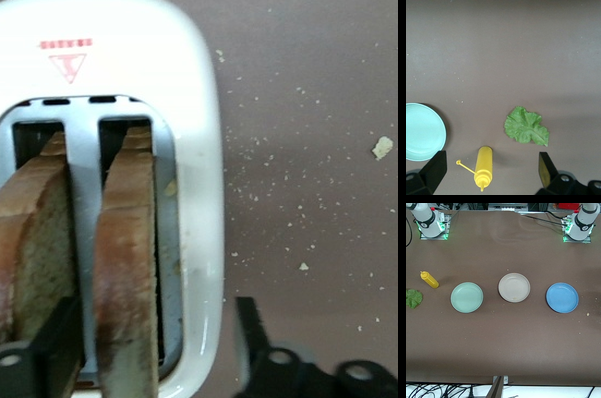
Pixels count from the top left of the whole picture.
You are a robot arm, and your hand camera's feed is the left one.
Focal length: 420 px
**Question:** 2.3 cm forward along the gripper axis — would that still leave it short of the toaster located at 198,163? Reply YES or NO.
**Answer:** YES.

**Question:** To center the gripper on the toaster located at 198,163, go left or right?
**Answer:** right

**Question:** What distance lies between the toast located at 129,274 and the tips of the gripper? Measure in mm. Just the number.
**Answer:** 41

